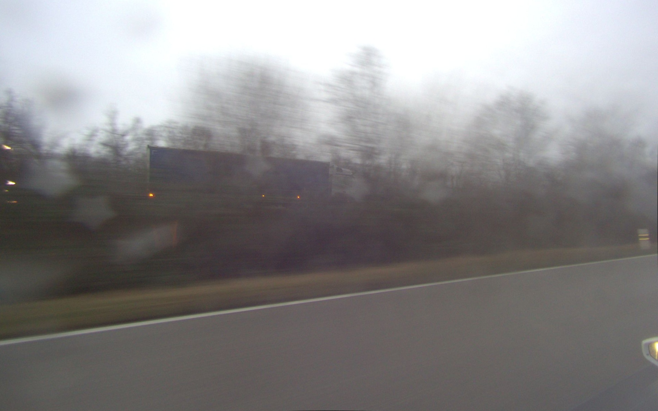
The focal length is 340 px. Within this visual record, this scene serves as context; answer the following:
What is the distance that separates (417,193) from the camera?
13988mm

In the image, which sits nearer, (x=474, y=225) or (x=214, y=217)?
(x=214, y=217)

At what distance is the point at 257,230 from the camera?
9.25 m

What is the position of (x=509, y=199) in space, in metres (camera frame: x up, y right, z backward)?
(0.40, 8.52, -16.16)

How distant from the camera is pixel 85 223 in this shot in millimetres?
8191

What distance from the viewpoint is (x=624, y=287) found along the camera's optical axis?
673 centimetres

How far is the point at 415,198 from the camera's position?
13841mm

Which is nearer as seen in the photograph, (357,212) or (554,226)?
(357,212)

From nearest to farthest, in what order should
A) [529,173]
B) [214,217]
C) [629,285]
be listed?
[629,285] → [214,217] → [529,173]

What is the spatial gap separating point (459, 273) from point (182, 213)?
667cm

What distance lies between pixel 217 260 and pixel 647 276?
10586 mm

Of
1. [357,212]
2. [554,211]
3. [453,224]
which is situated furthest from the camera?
[554,211]

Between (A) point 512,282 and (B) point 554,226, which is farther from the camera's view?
(B) point 554,226

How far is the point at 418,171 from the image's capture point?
13.8 meters

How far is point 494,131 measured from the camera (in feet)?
47.8

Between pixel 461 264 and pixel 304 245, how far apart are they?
427 centimetres

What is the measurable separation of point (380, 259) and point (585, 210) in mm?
16004

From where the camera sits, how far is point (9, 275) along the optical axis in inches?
262

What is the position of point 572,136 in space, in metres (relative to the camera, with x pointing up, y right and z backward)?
(4.02, 14.14, -19.77)

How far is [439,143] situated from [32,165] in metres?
13.2

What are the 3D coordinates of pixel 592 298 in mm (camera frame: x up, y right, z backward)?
(-1505, 4510, -5837)

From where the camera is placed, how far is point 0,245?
7.44 metres

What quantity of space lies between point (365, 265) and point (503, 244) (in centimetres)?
766
